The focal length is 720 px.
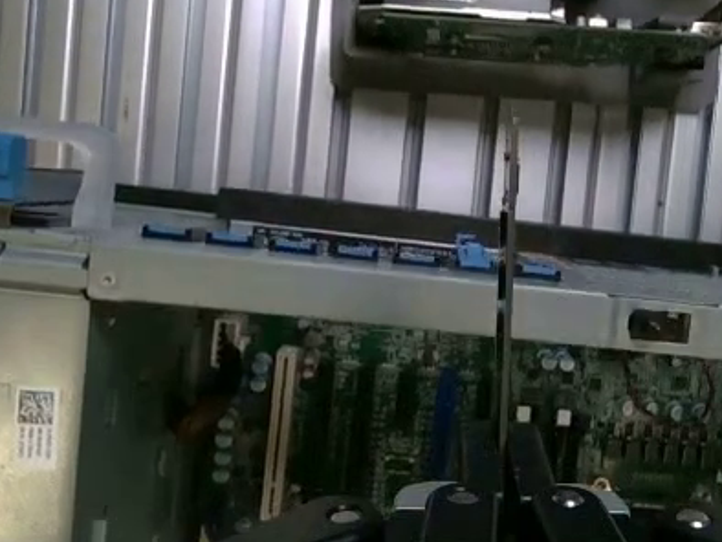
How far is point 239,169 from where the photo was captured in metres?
0.39

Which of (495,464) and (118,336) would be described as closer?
(495,464)

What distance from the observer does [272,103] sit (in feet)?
1.25

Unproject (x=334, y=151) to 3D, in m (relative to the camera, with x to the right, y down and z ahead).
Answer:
(-0.013, -0.064, 0.383)

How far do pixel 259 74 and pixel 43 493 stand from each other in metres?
0.23

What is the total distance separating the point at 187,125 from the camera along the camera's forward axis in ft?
1.26

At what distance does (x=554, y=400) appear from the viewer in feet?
1.21

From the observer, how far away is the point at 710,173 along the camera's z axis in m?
0.38

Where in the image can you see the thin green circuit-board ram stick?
[508, 264]

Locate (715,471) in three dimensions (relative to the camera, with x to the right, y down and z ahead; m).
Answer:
(0.190, 0.108, 0.372)

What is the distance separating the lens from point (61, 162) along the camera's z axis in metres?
0.39

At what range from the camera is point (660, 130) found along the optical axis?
0.38 meters

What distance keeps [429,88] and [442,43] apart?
0.04 meters

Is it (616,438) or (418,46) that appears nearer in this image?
(418,46)

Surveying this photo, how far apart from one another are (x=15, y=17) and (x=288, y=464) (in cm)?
26.8

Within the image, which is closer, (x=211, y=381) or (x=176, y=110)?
(x=211, y=381)

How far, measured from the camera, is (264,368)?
1.217 feet

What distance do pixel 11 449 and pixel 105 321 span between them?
0.04 m
